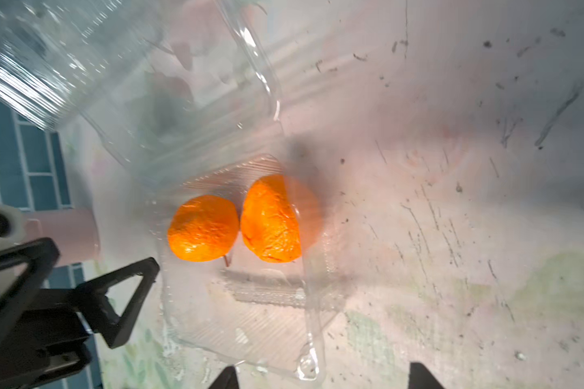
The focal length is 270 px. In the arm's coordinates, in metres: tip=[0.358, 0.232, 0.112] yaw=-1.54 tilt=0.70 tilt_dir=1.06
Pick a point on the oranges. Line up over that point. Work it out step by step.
Oranges: pixel (203, 227)
Where the gripper would land: (407, 287)
Gap right in the image ~ -0.147 m
Gap up in the image ~ 0.028 m
Image right, in the arm's axes = (cos(yaw), sin(yaw)) = (cos(-1.54), sin(-1.54)) = (0.031, -1.000)
Image up, in the arm's axes = (-sin(yaw), cos(yaw)) = (1.000, 0.031)
Move = gap right * image right + gap up * image up = -0.147 * (0.031, -1.000) + 0.028 * (1.000, 0.031) = (0.023, 0.148) m
Target = tip + move = (0.358, 0.232) + (0.023, 0.148) = (0.381, 0.380) m
Length of the move = sqrt(0.023**2 + 0.148**2) = 0.150 m
Lined up before the move (within 0.02 m)? 0.150 >= 0.02, so no
